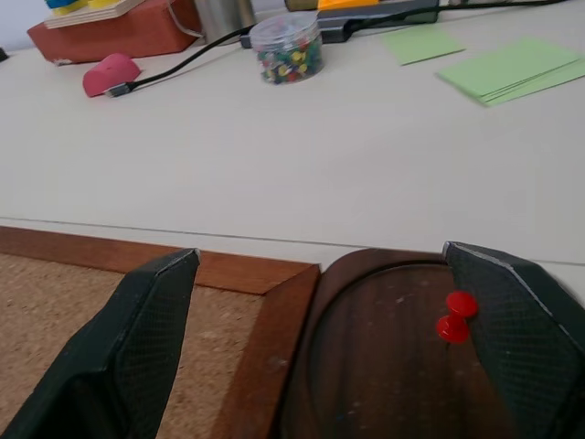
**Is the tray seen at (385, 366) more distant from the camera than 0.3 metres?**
no

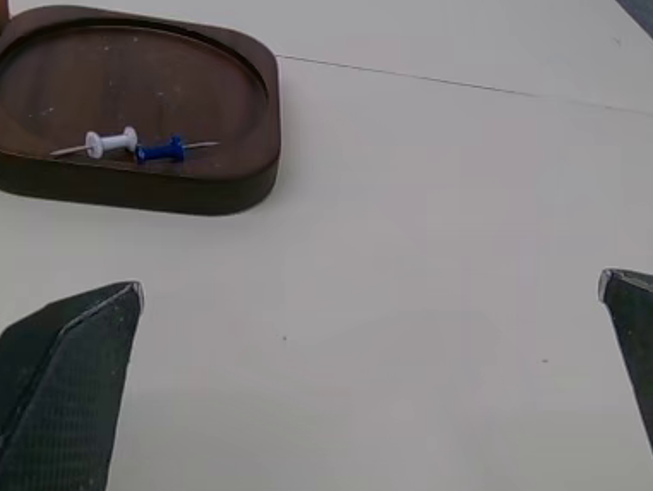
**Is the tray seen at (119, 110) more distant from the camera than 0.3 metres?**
no

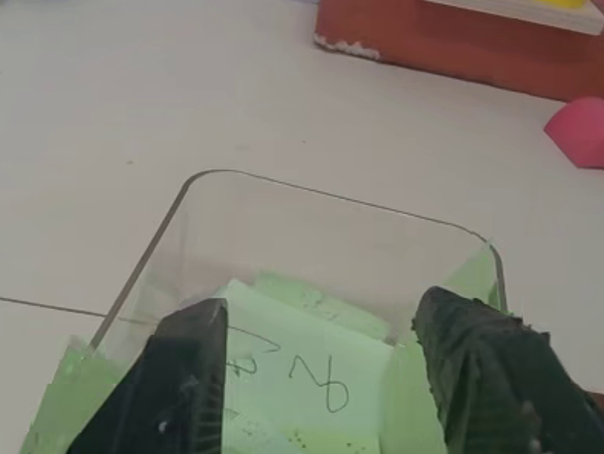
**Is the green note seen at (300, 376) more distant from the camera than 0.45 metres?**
no

